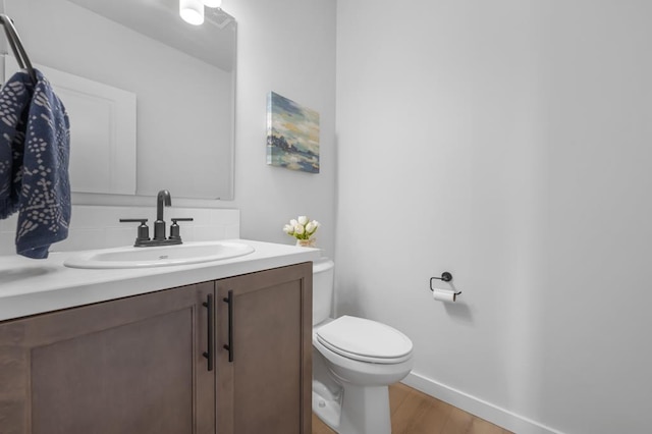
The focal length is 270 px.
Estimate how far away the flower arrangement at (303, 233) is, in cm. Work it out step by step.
Edges: (283, 227), (315, 238)
Real size ≈ 19.0 cm
Size in the image = √((315 - 283)² + (238 - 227)²) = 34 px
Distance = focal length × real size / size in the image = 270 × 19.0 / 34 = 150.9 cm
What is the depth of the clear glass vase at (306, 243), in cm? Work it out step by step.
Edges: (296, 243), (315, 241)
Real size ≈ 10.8 cm
Size in the image = √((315 - 296)² + (243 - 241)²) = 19 px
Distance = focal length × real size / size in the image = 270 × 10.8 / 19 = 153.5 cm
